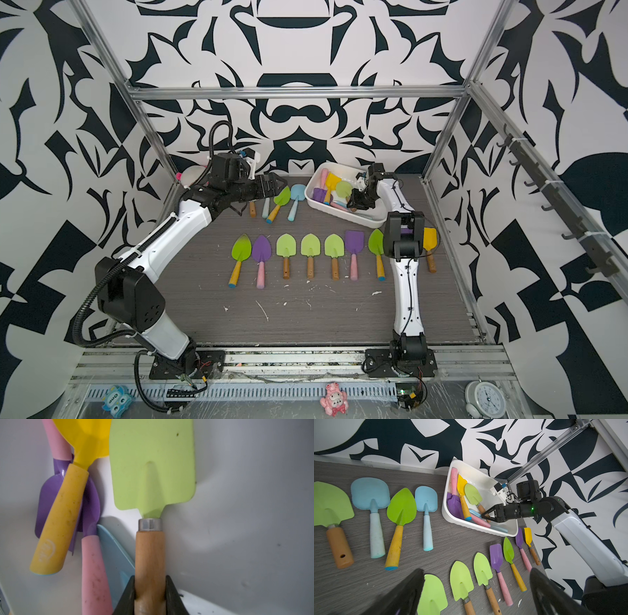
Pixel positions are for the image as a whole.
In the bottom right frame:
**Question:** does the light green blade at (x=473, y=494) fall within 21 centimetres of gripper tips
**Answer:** No

